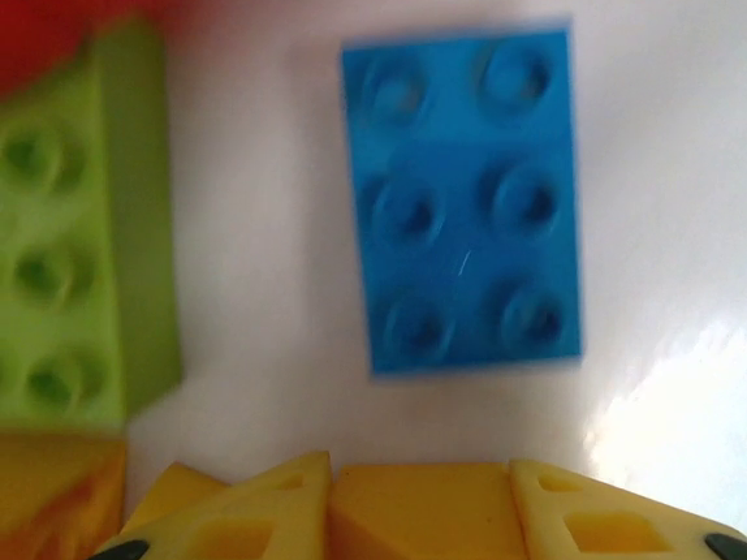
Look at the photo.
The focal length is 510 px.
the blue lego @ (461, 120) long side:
4.6cm.
